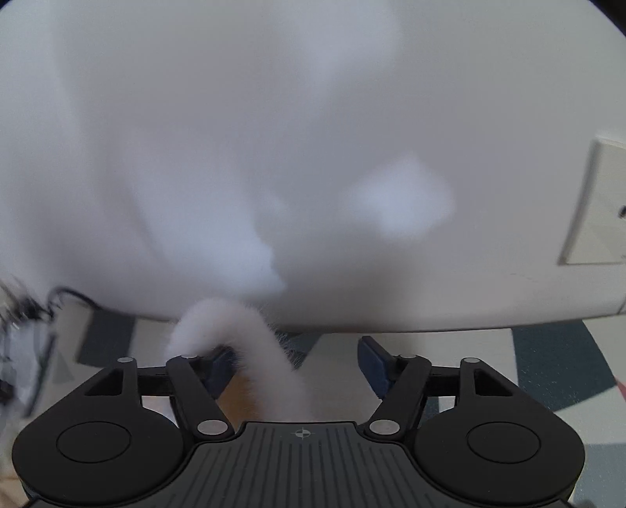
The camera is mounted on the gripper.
nearer the camera? the surface at x=485, y=123 or the surface at x=439, y=202
Tell me briefly. -> I'd say the surface at x=485, y=123.
From the camera, how far is the surface at x=100, y=178? Tell me briefly. -> The surface at x=100, y=178 sits about 18.4 centimetres away.
Estimate the distance from the camera to the surface at x=200, y=252. Tell me briefly. -> Somewhere near 21.8 centimetres.
I need the depth offset of the surface at x=72, y=283 relative to the surface at x=281, y=268, please. Tell me briefly. -> That's about 10.2 centimetres.
At what distance from the camera does the surface at x=418, y=304 appear? Tell me briefly. -> It's roughly 20.6 centimetres from the lens.
